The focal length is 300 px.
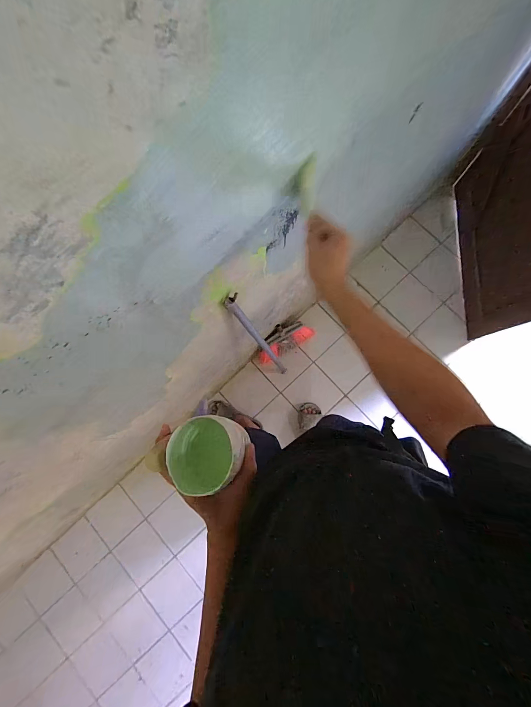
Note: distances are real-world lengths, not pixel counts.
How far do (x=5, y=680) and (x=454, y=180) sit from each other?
306.6cm

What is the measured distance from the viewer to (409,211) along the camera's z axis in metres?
1.385

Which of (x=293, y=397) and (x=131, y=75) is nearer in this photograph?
(x=131, y=75)

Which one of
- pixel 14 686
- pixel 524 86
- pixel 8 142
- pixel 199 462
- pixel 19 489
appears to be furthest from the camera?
pixel 14 686

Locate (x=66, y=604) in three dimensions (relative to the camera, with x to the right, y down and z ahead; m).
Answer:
(-0.908, 1.146, 1.382)

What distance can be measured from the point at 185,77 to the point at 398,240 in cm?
140.4

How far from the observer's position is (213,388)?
1372 millimetres

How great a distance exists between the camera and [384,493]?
0.387 meters

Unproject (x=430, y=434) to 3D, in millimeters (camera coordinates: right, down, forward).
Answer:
(212, 103, 389)

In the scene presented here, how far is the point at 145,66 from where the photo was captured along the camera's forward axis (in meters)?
0.235

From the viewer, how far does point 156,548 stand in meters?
1.411

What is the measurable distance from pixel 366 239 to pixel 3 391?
1458mm

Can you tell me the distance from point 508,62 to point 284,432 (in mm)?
1461

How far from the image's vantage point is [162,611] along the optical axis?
135.9 centimetres

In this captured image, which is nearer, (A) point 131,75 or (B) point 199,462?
(A) point 131,75

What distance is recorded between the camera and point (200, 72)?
0.875 feet

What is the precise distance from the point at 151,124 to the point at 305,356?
1218 millimetres

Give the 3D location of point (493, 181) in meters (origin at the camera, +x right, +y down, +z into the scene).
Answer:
(0.928, -0.702, 1.235)

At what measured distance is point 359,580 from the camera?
36.4cm

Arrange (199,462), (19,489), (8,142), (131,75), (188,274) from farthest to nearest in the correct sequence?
1. (19,489)
2. (188,274)
3. (199,462)
4. (131,75)
5. (8,142)

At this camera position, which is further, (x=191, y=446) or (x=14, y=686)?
(x=14, y=686)

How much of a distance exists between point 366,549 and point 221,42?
549 mm

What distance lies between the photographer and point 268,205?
0.512m
